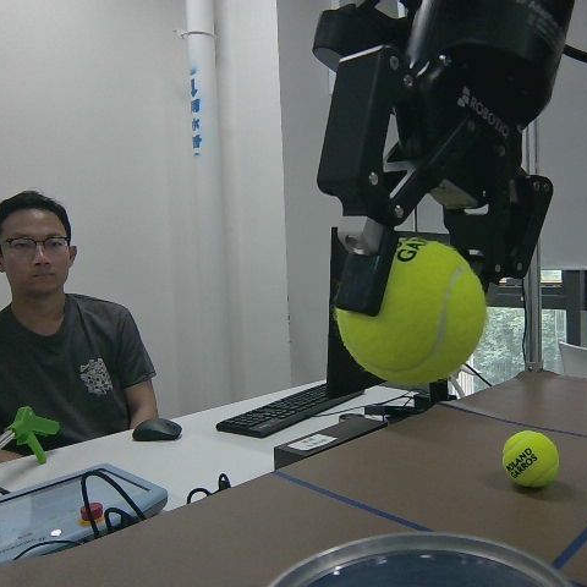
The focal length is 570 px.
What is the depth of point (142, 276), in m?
2.564
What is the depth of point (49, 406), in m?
1.425
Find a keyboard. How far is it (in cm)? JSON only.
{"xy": [274, 416], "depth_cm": 134.2}
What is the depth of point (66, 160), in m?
2.318
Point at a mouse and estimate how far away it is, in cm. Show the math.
Location: (157, 428)
Opposite edges: (135, 429), (181, 429)
Size in pixels = 181 - 135 = 46 px
Real size ≈ 9.9 cm
Depth = focal length · real size / size in pixels = 570 · 9.9 / 46 = 122.7 cm
